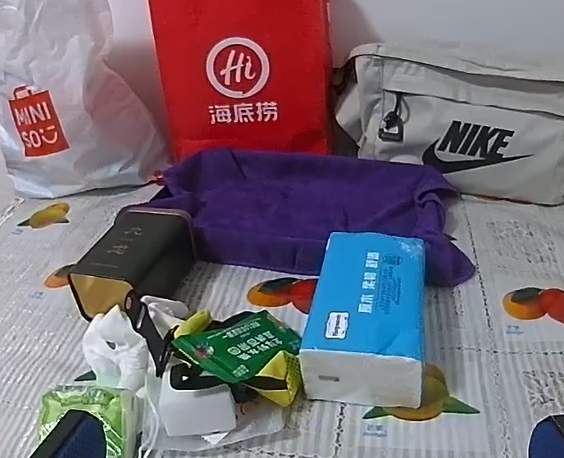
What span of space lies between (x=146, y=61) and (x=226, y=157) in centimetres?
24.3

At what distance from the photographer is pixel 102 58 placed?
0.627 m

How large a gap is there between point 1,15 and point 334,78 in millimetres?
485

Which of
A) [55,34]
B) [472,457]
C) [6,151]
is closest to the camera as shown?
[472,457]

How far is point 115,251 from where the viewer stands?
0.462 meters

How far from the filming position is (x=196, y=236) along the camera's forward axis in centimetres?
53.0

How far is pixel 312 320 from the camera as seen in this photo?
372mm

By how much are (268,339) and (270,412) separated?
0.198ft

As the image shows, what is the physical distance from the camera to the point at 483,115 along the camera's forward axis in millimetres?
587

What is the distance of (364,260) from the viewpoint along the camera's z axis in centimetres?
42.1

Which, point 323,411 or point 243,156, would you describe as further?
point 243,156

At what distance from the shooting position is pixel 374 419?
0.348 metres

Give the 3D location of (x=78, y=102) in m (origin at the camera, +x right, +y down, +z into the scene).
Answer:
(-0.267, -0.169, 0.609)

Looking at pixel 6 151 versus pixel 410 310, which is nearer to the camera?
pixel 410 310

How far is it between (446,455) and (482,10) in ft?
2.110

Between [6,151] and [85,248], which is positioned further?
[6,151]

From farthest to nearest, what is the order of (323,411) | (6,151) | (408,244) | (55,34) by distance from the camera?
(6,151) > (55,34) > (408,244) > (323,411)

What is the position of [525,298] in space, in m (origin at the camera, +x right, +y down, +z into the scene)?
(0.237, 0.065, 0.447)

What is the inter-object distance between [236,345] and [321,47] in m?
0.425

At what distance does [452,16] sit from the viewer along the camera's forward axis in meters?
0.689

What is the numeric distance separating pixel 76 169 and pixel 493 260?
554mm

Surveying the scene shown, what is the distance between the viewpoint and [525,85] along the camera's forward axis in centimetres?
57.5

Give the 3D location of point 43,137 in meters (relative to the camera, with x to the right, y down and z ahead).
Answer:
(-0.331, -0.132, 0.639)
